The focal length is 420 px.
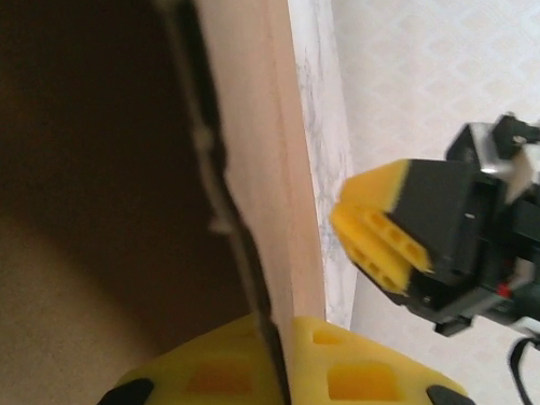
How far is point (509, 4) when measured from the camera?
0.447 m

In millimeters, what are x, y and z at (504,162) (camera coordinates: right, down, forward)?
(141, -24, 246)

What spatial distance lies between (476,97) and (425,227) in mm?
434

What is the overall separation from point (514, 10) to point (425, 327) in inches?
21.03

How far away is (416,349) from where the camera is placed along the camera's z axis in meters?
0.734

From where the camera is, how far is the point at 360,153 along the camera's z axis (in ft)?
2.287

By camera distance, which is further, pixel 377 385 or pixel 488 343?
pixel 488 343

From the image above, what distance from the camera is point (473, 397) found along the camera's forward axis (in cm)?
66.7

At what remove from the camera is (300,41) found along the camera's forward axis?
34.5 centimetres

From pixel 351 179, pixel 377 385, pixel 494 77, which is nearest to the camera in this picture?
pixel 377 385

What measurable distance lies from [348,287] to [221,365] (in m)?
0.645

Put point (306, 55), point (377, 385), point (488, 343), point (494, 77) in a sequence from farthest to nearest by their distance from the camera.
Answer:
point (488, 343), point (494, 77), point (306, 55), point (377, 385)

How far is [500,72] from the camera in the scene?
0.514 meters

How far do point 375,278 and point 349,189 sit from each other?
6.0 cm

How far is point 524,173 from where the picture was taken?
0.750ft

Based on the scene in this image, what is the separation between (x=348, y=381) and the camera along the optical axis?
70mm

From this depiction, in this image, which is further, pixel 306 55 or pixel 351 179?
pixel 306 55

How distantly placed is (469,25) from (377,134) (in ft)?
0.692

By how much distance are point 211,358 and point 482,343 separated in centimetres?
77.8

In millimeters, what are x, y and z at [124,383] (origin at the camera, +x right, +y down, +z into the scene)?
(-22, 28, 64)

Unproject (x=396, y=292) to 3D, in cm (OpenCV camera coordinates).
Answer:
(7.3, 5.2, 24.1)

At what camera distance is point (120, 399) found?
60 mm

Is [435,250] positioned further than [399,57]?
No
